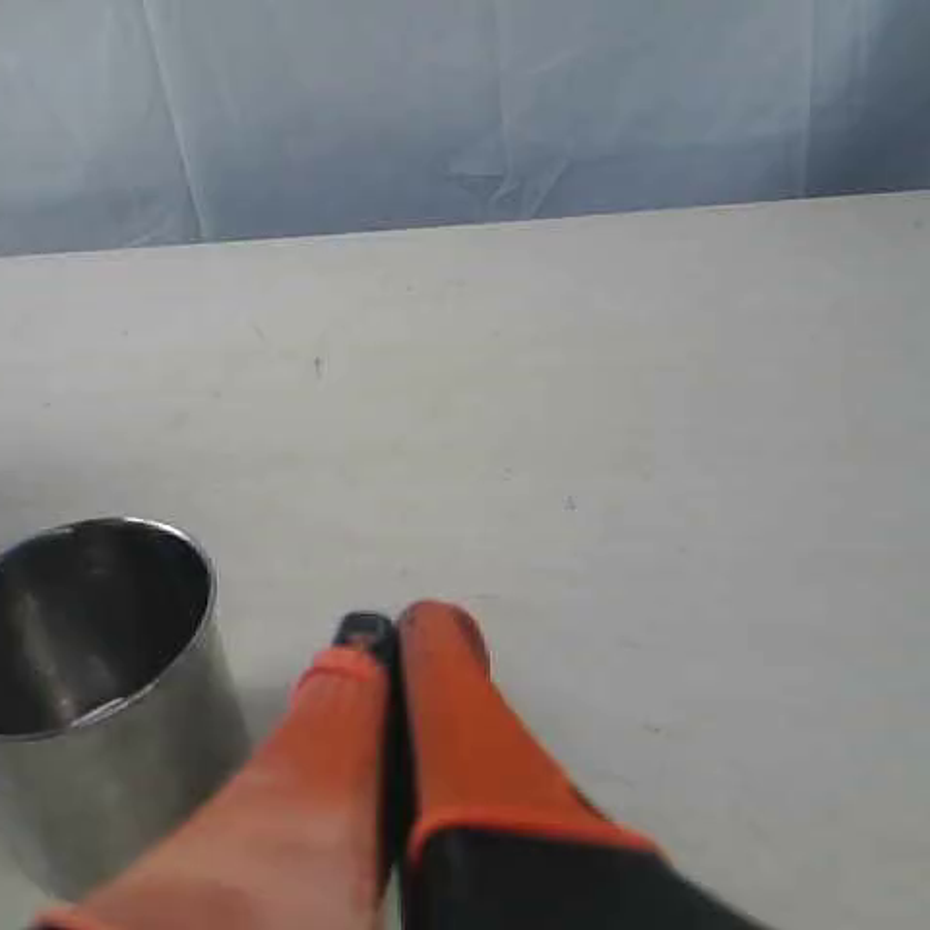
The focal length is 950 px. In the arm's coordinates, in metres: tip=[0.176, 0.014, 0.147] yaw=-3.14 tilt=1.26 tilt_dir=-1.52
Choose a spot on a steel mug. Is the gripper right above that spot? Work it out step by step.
Steel mug: pixel (78, 681)
Where the gripper would land: below the image
Error right in the image ≈ -0.125 m
Error up in the image ≈ 0.123 m
Image right, in the arm's axes = (cos(yaw), sin(yaw)) = (cos(-3.14), sin(-3.14)) = (-1.000, -0.002)
Image up, in the arm's axes = (-sin(yaw), cos(yaw)) = (0.002, -1.000)
Move = error right × image right + error up × image up = -0.125 × (-1.000, -0.002) + 0.123 × (0.002, -1.000) = (0.125, -0.123) m
Goal = tip + move = (0.176, 0.014) + (0.125, -0.123) = (0.301, -0.109) m
Distance to move = √(0.125² + (-0.123)²) = 0.175 m
Lined up (within 0.02 m)? 0.175 ≥ 0.02, so no
